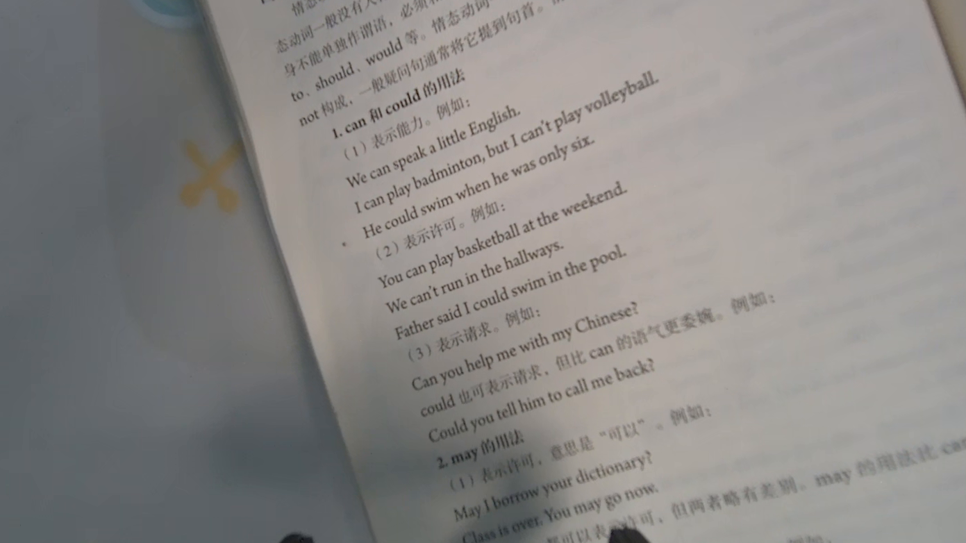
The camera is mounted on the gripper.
How far across, left or right, is the page at x=658, y=281 from the jaws in cm? Use a full sentence.
The lateral offset of the page at x=658, y=281 from the gripper fingertips is 4.9 cm right.
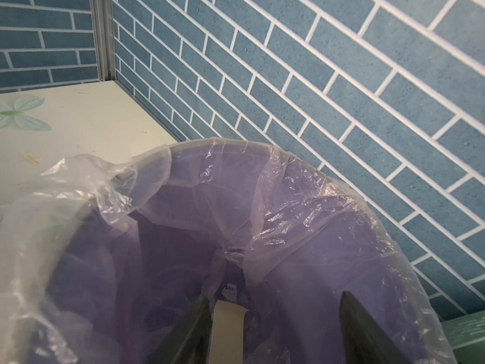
How far across, left or right, is the bin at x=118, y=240 from the jaws in cm? Use a full sentence.
The lateral offset of the bin from the gripper fingertips is 9.5 cm left.
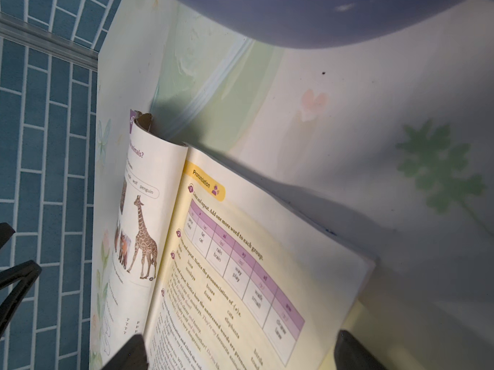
How far across, left or right, is the page at x=258, y=289 from the jaws in cm? Use a full sentence.
The lateral offset of the page at x=258, y=289 from the gripper fingertips is 1.4 cm right.
